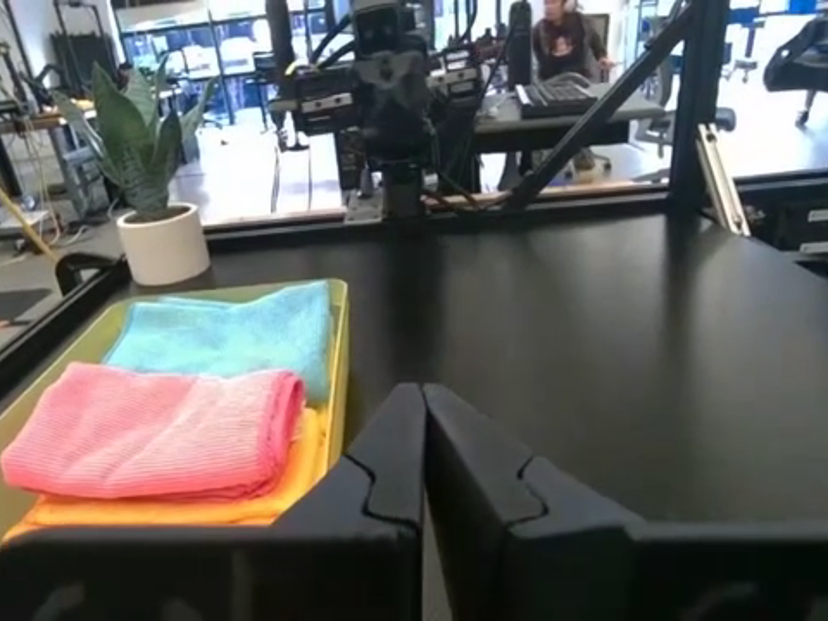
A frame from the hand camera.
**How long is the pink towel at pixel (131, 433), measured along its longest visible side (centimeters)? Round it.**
14 cm.

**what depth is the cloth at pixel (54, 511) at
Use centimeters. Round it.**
29 cm.

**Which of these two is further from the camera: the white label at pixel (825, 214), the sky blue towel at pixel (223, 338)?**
The white label.

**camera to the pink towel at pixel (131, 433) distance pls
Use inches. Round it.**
12 in.

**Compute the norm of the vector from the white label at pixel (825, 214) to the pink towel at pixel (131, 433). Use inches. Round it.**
33 in.

